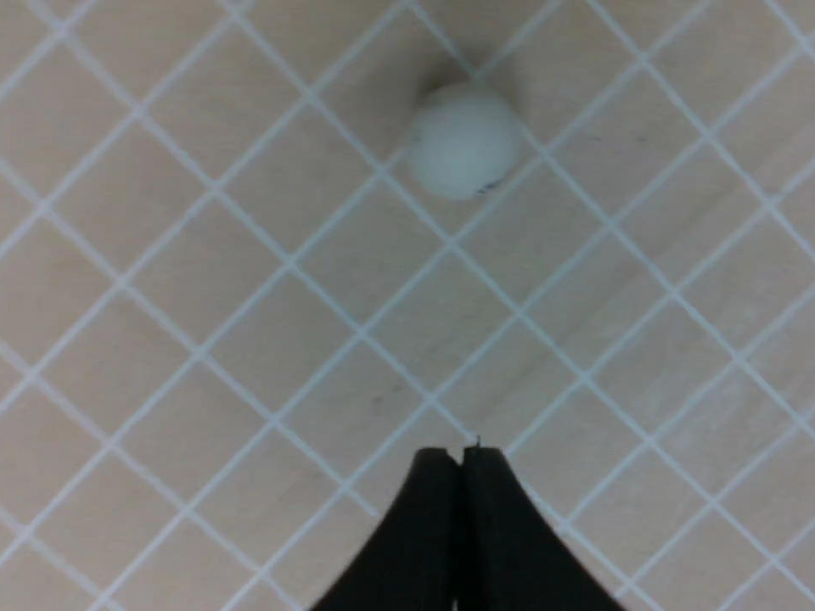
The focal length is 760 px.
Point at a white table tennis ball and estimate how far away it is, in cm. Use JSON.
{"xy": [466, 134], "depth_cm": 25.0}
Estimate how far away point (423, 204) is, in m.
0.288
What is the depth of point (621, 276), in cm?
29.8
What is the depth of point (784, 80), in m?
0.290
